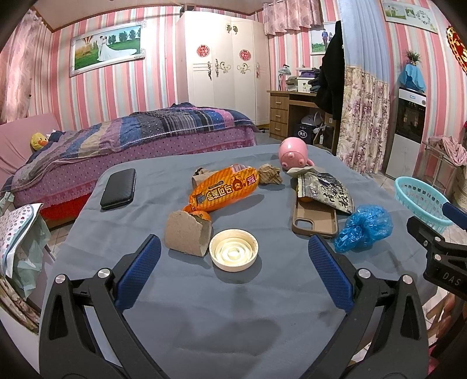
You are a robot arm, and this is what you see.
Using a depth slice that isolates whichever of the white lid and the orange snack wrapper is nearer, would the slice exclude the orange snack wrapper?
Yes.
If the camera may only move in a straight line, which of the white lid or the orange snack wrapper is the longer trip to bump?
The orange snack wrapper.
